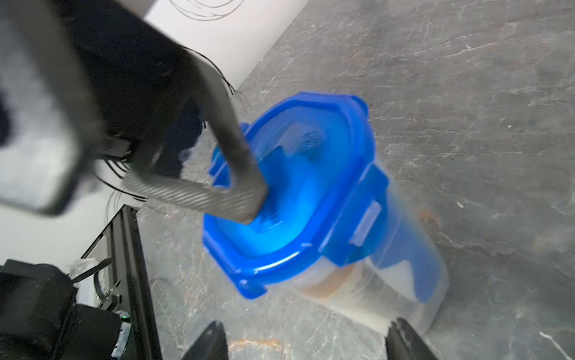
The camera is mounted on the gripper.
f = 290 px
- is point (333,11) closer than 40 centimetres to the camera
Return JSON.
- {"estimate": false}
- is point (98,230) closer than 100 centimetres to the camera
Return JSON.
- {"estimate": true}
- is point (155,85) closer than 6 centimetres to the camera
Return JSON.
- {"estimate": false}
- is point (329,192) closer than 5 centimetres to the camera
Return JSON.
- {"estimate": false}
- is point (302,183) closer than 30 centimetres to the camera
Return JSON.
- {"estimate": true}
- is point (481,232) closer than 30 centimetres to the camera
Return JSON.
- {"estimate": true}
